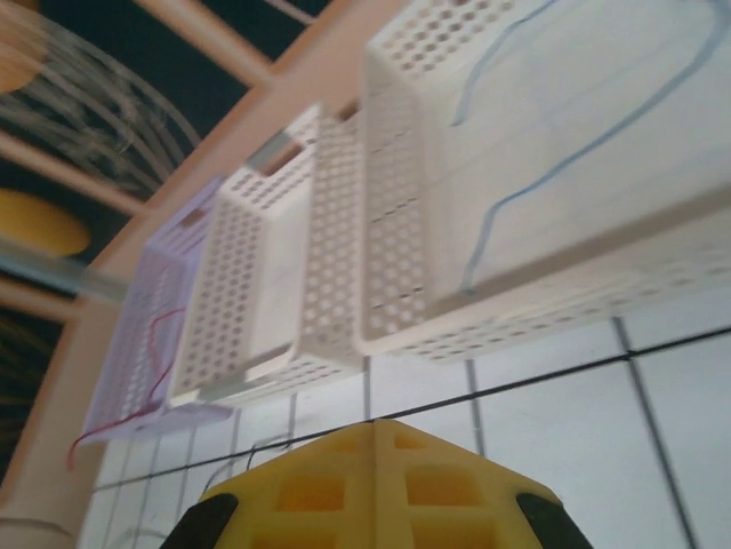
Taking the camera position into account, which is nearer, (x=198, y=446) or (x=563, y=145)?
(x=563, y=145)

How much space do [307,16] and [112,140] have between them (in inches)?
13.26

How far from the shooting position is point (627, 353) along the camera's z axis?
248mm

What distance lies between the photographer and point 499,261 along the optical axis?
0.33 m

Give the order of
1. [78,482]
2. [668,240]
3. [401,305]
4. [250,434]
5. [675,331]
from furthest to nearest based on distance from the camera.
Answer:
[78,482] → [250,434] → [401,305] → [675,331] → [668,240]

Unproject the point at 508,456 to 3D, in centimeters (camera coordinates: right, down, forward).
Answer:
(8.7, 10.8, 27.3)

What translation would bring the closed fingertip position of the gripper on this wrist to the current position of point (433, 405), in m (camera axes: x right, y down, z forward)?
(0.047, 0.057, 0.233)

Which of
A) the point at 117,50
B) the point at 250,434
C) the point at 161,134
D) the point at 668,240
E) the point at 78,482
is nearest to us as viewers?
the point at 668,240

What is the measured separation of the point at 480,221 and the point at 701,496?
8.68 inches

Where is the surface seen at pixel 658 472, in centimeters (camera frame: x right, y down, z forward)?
(14.3, 9.4, 21.8)

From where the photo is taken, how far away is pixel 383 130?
0.40 meters

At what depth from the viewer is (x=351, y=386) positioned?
39.3cm

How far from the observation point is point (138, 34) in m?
0.51

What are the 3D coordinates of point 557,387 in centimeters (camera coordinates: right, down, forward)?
(11.5, 6.4, 26.8)

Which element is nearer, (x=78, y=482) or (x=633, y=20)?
(x=633, y=20)

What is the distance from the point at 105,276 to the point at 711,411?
38.94 inches

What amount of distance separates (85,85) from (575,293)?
621mm

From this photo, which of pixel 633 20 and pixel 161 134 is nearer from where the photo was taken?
pixel 633 20

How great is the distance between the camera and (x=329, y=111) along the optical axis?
0.47 m

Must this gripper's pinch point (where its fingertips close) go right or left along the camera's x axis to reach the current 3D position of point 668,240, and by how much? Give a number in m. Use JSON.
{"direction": "right", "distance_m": 0.120}

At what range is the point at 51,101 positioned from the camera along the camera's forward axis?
0.58 m

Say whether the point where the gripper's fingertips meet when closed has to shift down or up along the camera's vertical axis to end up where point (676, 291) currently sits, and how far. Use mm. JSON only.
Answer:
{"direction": "up", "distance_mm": 28}

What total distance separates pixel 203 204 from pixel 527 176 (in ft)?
1.61

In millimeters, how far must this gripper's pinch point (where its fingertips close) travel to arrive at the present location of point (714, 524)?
199

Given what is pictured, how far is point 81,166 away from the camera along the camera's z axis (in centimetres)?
67.1

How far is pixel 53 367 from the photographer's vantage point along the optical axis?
81.0cm

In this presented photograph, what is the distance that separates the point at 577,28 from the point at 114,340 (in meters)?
0.69
